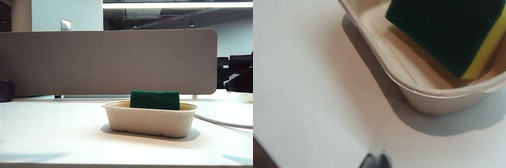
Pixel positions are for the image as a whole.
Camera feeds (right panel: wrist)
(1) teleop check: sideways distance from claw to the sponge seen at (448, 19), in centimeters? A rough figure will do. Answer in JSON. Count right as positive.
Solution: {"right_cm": 4}
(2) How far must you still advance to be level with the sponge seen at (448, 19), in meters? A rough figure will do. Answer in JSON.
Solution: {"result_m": 0.15}
